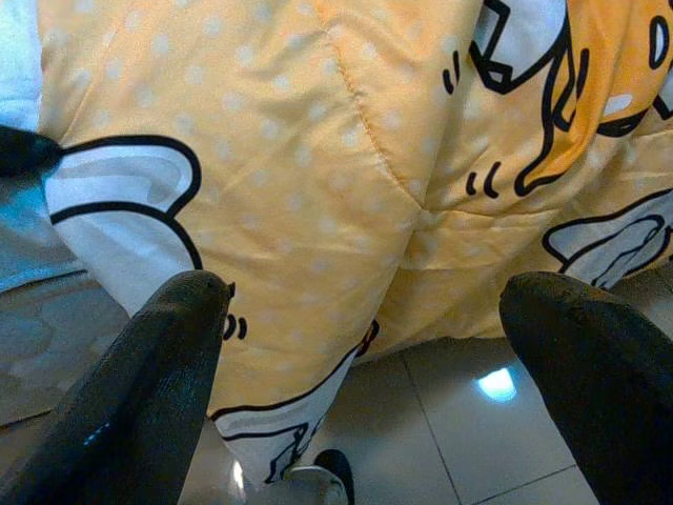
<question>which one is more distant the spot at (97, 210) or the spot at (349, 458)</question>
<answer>spot at (349, 458)</answer>
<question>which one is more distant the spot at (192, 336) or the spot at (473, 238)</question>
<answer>spot at (473, 238)</answer>
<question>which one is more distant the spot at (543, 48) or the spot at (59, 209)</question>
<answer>spot at (543, 48)</answer>
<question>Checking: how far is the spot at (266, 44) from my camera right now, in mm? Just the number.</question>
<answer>246</answer>
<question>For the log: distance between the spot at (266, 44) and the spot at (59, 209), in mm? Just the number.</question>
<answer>151</answer>
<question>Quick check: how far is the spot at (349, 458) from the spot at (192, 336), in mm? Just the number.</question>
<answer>680</answer>
